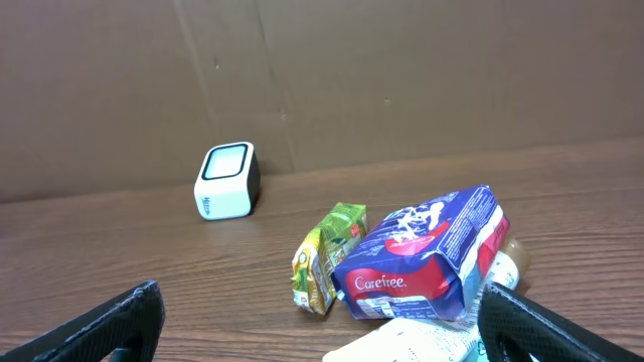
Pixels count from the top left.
Which is the closer of the two, pixel (172, 322) or pixel (67, 263)?
Pixel (172, 322), it seems.
pixel (358, 139) further from lens than pixel (30, 117)
Answer yes or no.
no
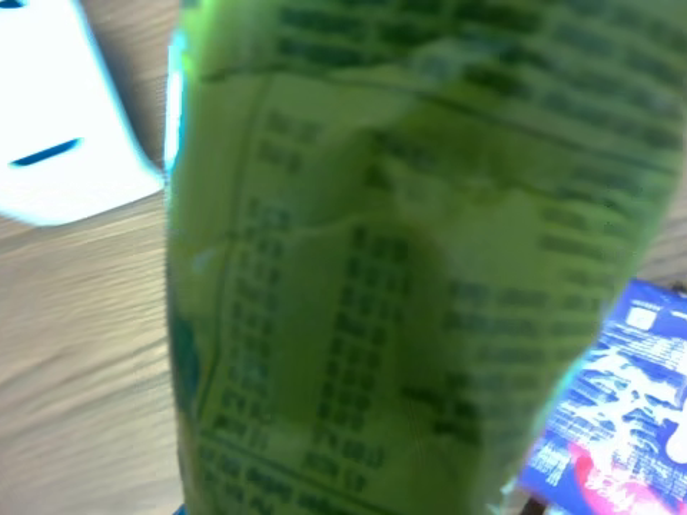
Which is the closer of the two, pixel (73, 385) or pixel (43, 176)?
Pixel (43, 176), it seems.
pixel (573, 449) further from lens than pixel (83, 468)
Answer yes or no.
no
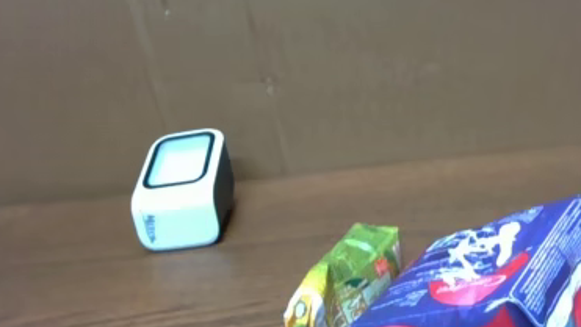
Which is the closer of the two, pixel (94, 97) or pixel (204, 298)?
Pixel (204, 298), it seems.
pixel (63, 125) further from lens than pixel (375, 16)
Answer yes or no.
yes
